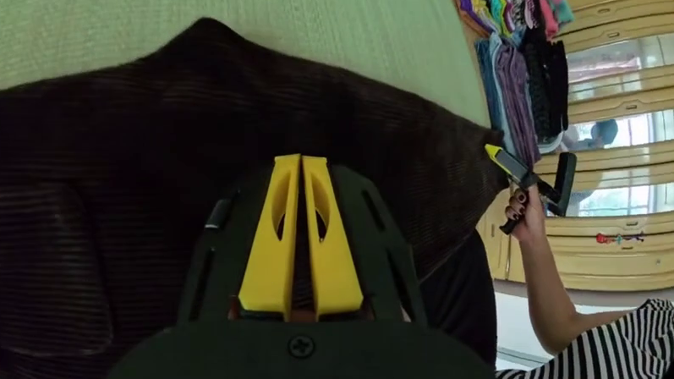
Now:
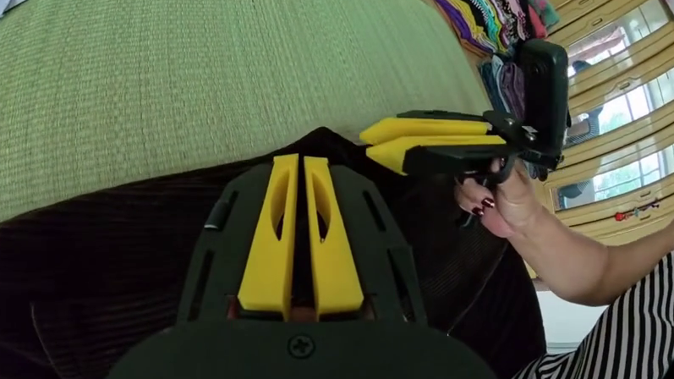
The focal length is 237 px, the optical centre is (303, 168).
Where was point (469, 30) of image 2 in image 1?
[471, 2]
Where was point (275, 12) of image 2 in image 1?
out of view
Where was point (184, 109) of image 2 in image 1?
[110, 50]
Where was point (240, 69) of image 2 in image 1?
[166, 14]
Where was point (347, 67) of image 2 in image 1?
[286, 13]
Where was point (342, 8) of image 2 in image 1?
out of view
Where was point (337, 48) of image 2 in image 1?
out of view
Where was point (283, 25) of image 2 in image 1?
out of view
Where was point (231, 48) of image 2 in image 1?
out of view
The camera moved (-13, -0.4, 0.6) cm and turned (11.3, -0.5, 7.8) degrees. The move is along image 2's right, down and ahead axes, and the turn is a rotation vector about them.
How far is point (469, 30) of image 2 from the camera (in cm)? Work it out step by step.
Match in image 1: (471, 2)
Lens distortion: too large to triangulate
Estimated depth: about 75.2 cm
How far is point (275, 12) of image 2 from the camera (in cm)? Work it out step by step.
Match in image 1: out of view, so can't triangulate
Estimated depth: about 34.1 cm
